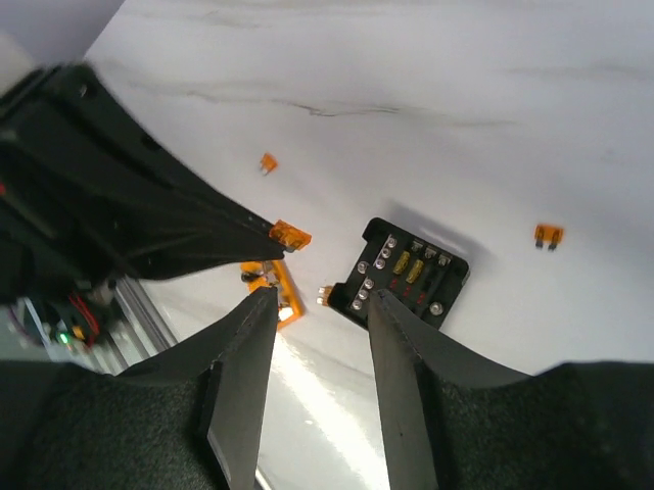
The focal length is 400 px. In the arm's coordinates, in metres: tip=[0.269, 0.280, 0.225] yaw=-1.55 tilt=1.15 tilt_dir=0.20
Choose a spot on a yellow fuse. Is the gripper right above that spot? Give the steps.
Yellow fuse: pixel (416, 270)
Going straight down, the gripper lands at: (415, 323)
Offset right in the image ≈ 0.009 m
Offset up in the image ≈ 0.039 m
Image right, in the arm's axes = (cos(yaw), sin(yaw)) = (cos(-1.55), sin(-1.55)) = (0.021, -1.000)
Image up, in the arm's axes = (-sin(yaw), cos(yaw)) = (1.000, 0.021)
Move = offset right × image right + offset up × image up = 0.009 × (0.021, -1.000) + 0.039 × (1.000, 0.021) = (0.039, -0.008) m
Goal = tip + move = (0.269, 0.280) + (0.039, -0.008) = (0.308, 0.272) m
Distance to move = √(0.039² + (-0.008)²) = 0.040 m
Lined up (within 0.02 m)? 0.040 ≥ 0.02, so no
